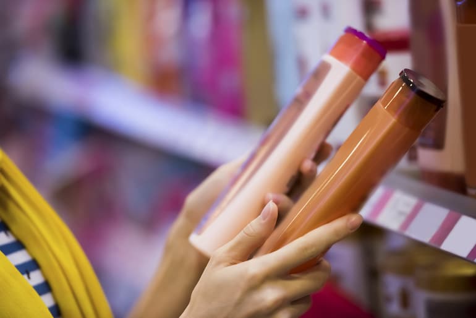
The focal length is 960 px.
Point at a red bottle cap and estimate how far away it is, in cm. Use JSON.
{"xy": [358, 52], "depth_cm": 80.8}
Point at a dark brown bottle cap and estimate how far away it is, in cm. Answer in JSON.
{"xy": [423, 87], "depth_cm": 72.0}
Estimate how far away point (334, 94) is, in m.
0.820
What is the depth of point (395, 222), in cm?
86.0
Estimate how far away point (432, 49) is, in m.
0.854
